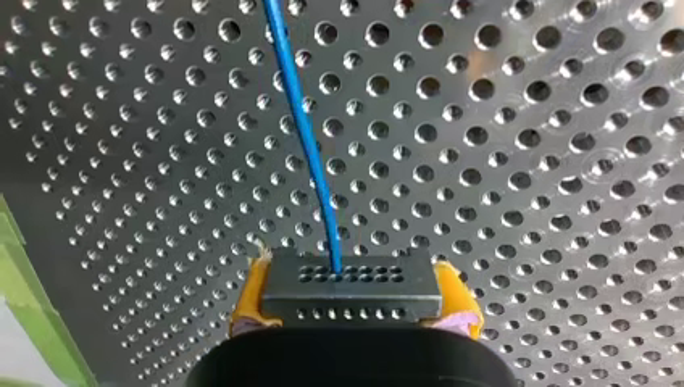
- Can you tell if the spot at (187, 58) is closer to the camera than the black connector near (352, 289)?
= No.
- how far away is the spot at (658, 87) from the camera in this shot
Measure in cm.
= 17.5
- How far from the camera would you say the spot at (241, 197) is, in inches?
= 9.8
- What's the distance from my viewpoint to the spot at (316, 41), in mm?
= 191
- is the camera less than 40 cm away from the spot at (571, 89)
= Yes.
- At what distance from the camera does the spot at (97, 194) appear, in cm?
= 27.1
